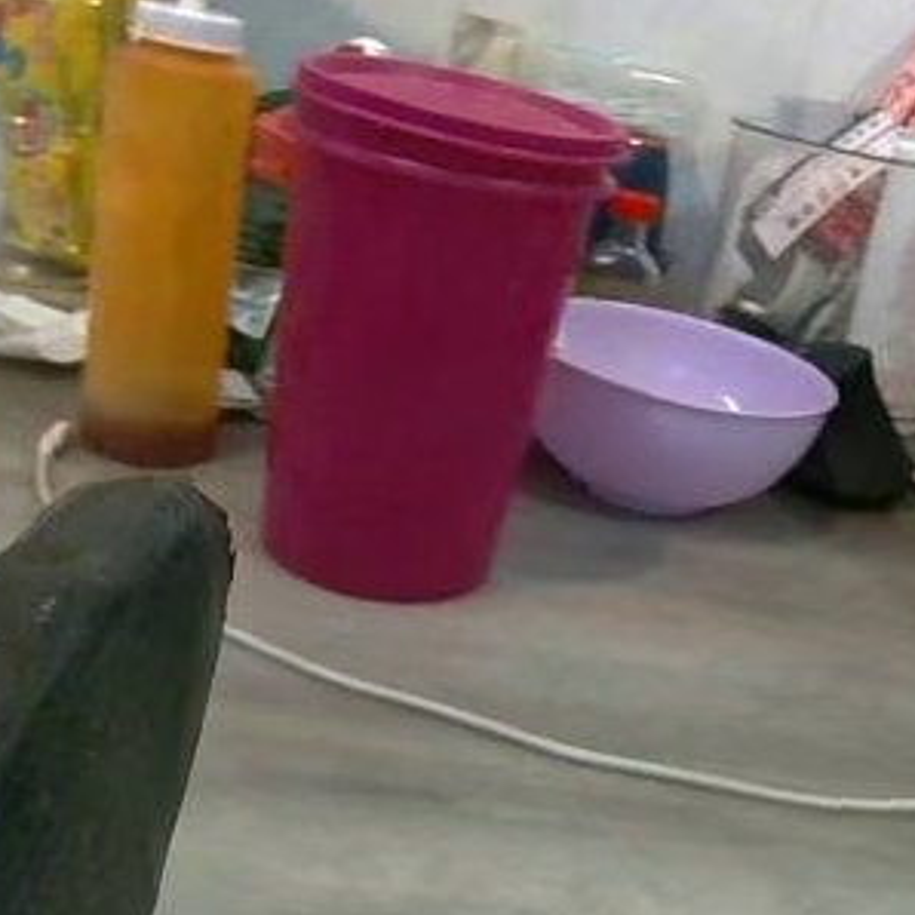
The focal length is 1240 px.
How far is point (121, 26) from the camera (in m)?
0.599
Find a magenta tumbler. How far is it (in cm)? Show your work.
Location: (446, 188)
Edge pixels: (288, 296), (540, 373)
Size in the image = √((540 − 288)² + (373 − 296)²) = 264 px
Real size ≈ 8.2 cm
Depth = focal length × real size / size in the image = 1240 × 8.2 / 264 = 38.5 cm
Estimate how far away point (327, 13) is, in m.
0.668
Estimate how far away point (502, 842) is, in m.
0.303
